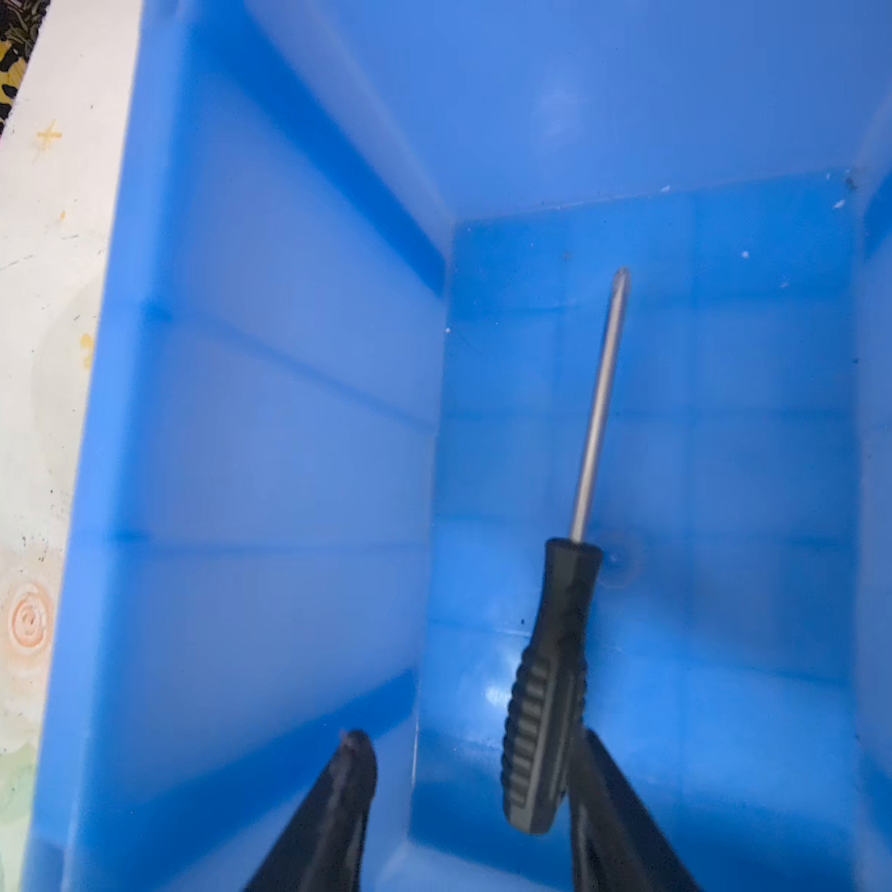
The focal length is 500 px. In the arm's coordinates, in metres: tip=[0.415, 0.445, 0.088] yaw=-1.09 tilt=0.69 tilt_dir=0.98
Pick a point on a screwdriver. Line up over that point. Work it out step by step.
Screwdriver: at (564, 588)
Going straight down, the gripper lands at: (528, 681)
Gap right in the picture ≈ 0.010 m
Gap up in the picture ≈ 0.024 m
Picture right, in the arm's axes = (cos(yaw), sin(yaw)) = (cos(-1.09), sin(-1.09)) = (0.462, -0.887)
Picture up, in the arm's axes = (-sin(yaw), cos(yaw)) = (0.887, 0.462)
Move = gap right × picture right + gap up × picture up = 0.010 × (0.462, -0.887) + 0.024 × (0.887, 0.462) = (0.026, 0.002) m
New position = tip + move = (0.415, 0.445) + (0.026, 0.002) = (0.441, 0.447) m
Length of the move = √(0.026² + 0.002²) = 0.026 m
Lined up already (within 0.02 m)? 0.026 ≥ 0.02, so no
